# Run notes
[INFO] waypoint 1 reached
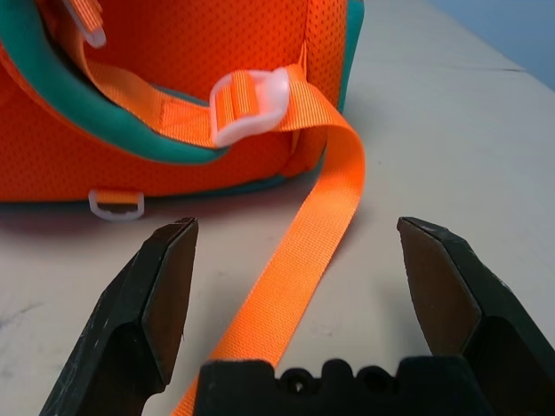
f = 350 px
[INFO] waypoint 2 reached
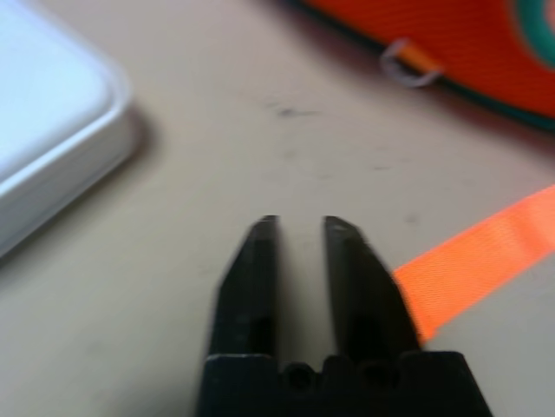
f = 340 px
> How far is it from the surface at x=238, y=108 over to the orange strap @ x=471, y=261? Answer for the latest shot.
5.0 inches
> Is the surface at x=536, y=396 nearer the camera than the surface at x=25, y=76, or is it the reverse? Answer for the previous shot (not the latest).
The surface at x=536, y=396
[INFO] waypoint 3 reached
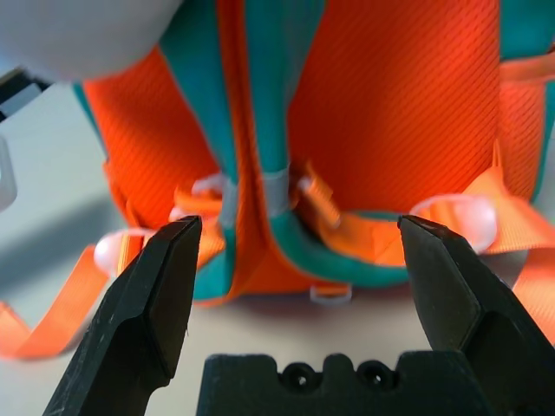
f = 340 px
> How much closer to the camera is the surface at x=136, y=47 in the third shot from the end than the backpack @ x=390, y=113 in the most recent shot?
1.1 inches
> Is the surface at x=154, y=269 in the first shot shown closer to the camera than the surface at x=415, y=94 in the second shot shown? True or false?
True
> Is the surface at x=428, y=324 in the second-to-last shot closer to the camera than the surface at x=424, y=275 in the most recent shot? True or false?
False
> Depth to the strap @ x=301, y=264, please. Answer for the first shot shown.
6.9 inches
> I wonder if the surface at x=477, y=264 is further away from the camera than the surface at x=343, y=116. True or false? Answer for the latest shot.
False
